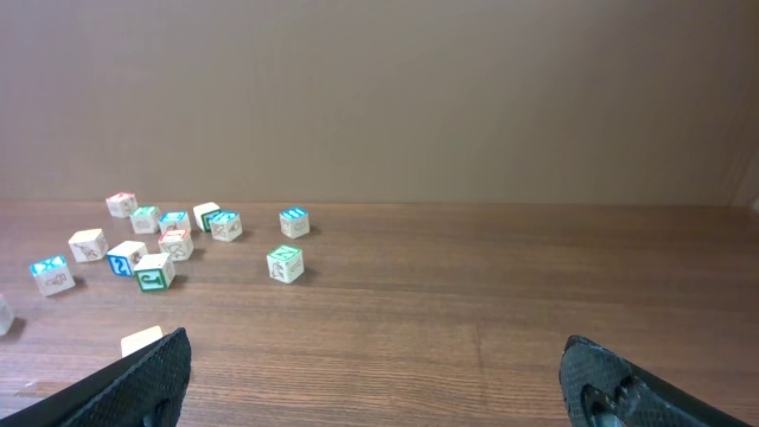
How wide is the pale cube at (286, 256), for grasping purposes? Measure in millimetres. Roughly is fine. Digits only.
40
